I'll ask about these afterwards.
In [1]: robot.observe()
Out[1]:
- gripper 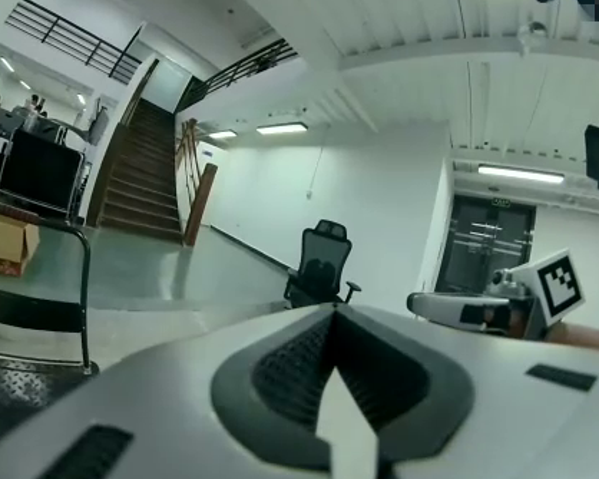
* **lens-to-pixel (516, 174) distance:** 1.87 m
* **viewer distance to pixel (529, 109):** 1.23 m
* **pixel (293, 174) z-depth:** 3.78 m
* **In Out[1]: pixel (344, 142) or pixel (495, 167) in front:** Pixel (495, 167)
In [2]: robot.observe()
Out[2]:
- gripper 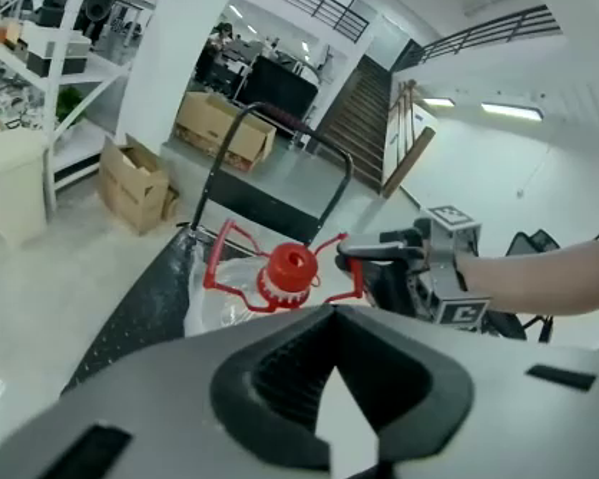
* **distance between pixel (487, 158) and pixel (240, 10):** 8.13 m
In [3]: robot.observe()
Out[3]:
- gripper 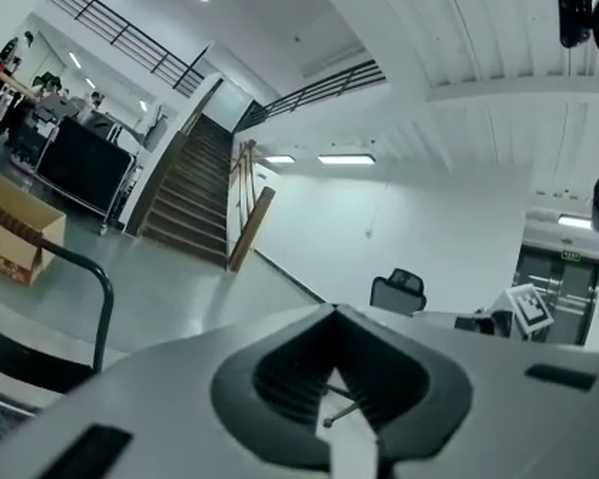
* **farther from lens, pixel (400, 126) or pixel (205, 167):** Pixel (205, 167)
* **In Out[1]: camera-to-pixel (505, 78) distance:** 1.07 m
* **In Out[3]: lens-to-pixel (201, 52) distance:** 5.14 m
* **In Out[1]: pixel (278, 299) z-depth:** 2.38 m
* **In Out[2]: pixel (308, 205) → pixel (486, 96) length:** 3.99 m
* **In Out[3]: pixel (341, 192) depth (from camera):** 3.78 m
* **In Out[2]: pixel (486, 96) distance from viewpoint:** 2.43 m
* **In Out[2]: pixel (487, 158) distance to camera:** 2.64 m
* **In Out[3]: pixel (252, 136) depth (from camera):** 4.93 m
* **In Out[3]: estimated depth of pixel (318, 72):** 5.38 m
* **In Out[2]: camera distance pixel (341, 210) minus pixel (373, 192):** -1.10 m
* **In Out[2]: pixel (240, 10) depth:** 4.57 m
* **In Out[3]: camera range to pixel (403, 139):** 2.52 m
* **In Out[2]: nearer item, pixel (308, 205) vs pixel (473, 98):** Pixel (308, 205)
